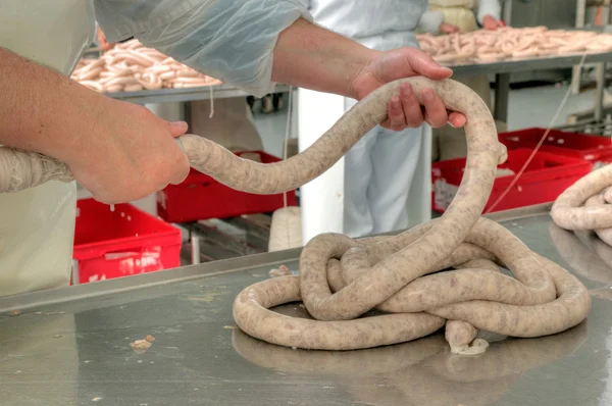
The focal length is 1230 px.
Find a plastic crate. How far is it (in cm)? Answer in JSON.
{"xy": [523, 191], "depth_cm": 430.0}
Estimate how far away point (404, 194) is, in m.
4.192
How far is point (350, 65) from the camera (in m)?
2.813
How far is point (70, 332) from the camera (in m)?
2.561
